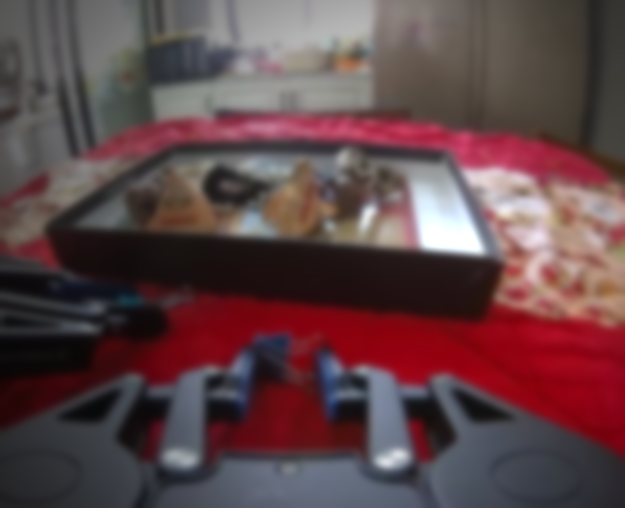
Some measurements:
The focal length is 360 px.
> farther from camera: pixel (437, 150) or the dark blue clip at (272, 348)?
pixel (437, 150)
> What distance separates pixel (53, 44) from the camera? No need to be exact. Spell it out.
one hundred twenty-five centimetres
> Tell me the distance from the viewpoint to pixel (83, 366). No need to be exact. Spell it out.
twelve centimetres
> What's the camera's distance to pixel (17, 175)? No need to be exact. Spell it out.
two hundred thirty-five centimetres
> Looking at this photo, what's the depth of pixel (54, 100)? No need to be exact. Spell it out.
two hundred forty-six centimetres
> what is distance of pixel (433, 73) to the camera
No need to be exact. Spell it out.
one hundred twenty-one centimetres
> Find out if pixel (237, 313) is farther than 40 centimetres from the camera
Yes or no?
no
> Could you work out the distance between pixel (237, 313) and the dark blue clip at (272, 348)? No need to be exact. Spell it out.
seven centimetres
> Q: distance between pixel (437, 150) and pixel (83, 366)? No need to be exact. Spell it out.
thirty-five centimetres
